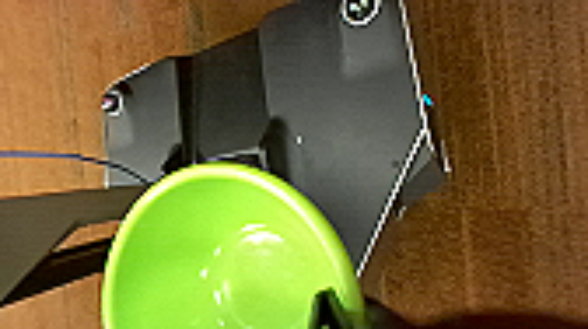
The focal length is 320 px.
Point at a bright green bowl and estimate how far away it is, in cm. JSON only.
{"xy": [229, 250], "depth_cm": 17.9}
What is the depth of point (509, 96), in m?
0.626
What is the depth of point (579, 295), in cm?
60.5
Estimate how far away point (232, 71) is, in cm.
59.3
